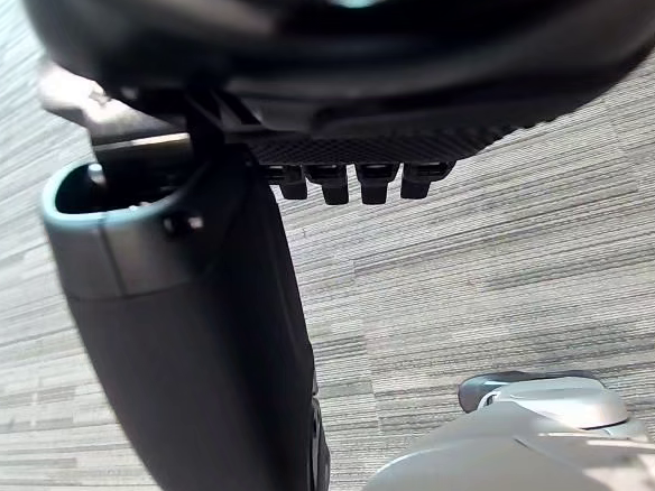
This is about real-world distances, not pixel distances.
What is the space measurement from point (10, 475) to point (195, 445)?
1.457 metres

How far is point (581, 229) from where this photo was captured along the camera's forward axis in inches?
20.00

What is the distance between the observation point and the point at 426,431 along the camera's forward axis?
0.547 meters

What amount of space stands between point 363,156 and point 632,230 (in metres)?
0.600

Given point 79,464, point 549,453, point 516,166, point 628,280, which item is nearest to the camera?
point 549,453

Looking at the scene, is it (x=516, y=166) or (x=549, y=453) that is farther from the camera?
(x=516, y=166)

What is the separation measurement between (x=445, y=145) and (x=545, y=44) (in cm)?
2.5

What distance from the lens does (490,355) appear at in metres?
0.527

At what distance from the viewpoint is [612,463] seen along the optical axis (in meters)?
0.129

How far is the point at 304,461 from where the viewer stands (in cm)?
7.2

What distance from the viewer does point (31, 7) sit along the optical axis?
0.038m

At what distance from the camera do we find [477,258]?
1.841 ft

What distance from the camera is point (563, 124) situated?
55.3 centimetres

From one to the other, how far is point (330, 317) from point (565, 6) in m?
0.637

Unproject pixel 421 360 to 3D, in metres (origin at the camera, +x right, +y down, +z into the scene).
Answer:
(0.161, 0.197, 0.570)

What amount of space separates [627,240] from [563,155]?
0.162 metres

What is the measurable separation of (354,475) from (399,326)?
26.7 cm

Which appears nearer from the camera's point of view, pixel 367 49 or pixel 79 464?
pixel 367 49

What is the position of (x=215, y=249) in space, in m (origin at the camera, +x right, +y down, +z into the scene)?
(-0.016, 0.001, 0.049)

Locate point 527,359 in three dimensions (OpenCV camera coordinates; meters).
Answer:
(0.306, 0.174, 0.505)

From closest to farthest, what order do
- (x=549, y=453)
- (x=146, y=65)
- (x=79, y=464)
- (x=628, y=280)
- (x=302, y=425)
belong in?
(x=146, y=65) → (x=302, y=425) → (x=549, y=453) → (x=628, y=280) → (x=79, y=464)

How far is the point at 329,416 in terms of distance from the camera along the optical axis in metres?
0.619

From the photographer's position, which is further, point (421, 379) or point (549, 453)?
point (421, 379)
